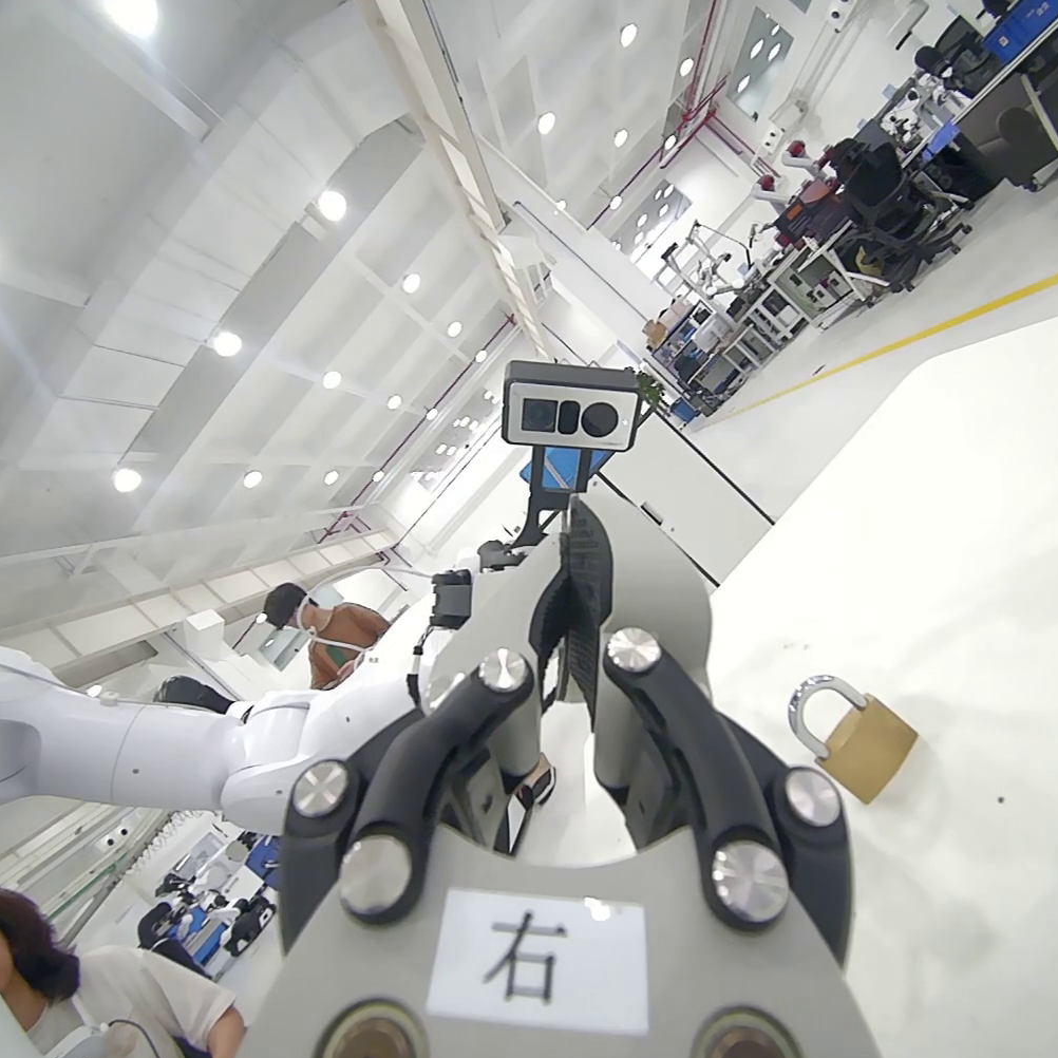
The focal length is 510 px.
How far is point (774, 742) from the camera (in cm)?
32.0
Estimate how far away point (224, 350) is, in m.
3.653
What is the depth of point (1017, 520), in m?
0.277
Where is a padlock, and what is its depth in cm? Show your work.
Position in the image: (870, 744)
Opposite edges: (796, 690), (896, 772)
Size in pixels = sqrt((896 - 796)^2 + (772 - 690)^2) = 129 px
True size ≈ 6.2 cm
Depth = focal length * true size / size in pixels = 510 * 6.2 / 129 = 24.5 cm
